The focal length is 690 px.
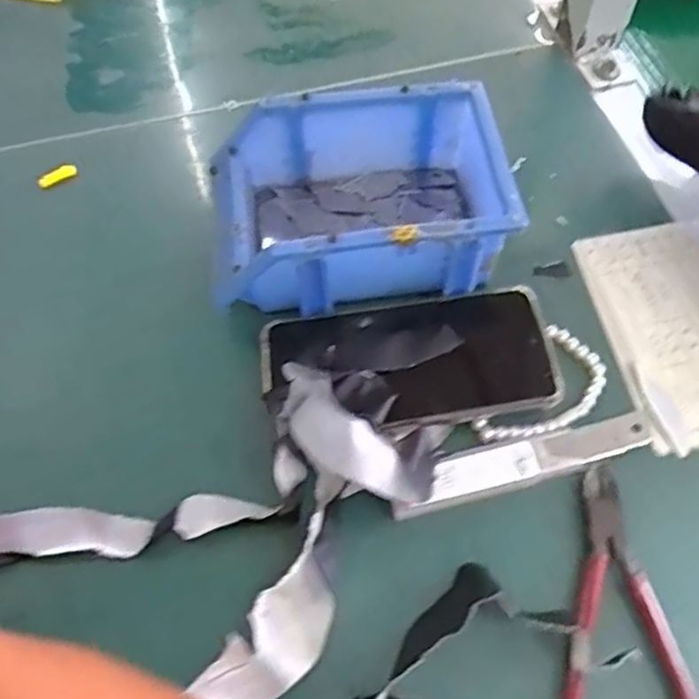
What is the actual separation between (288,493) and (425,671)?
106 mm

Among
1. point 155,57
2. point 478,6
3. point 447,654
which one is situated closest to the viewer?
point 447,654

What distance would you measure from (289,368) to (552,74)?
340mm

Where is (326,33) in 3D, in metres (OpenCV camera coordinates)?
(-0.020, -0.271, 0.567)

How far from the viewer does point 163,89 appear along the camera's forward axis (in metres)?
0.54

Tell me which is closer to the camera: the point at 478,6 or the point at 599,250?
the point at 599,250

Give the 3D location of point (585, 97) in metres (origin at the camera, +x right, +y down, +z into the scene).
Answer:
(0.193, -0.206, 0.535)

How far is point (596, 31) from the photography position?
519mm

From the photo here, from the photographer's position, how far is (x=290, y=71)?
1.810 feet

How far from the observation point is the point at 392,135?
45.0cm

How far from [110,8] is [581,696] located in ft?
1.96

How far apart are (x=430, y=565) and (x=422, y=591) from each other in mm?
13

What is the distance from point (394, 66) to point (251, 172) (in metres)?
0.19

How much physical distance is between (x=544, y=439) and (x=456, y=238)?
4.80 inches

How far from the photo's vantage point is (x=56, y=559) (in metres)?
0.37

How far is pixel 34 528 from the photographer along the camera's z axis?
37.5cm

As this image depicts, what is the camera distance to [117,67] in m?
0.55

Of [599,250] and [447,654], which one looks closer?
[447,654]

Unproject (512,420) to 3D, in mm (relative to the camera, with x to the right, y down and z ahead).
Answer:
(93, 39, 395)

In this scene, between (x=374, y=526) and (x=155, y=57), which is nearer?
(x=374, y=526)

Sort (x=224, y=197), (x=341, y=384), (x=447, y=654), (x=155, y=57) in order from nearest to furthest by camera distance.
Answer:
(x=447, y=654), (x=341, y=384), (x=224, y=197), (x=155, y=57)

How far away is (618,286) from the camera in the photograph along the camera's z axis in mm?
441

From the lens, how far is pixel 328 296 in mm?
415
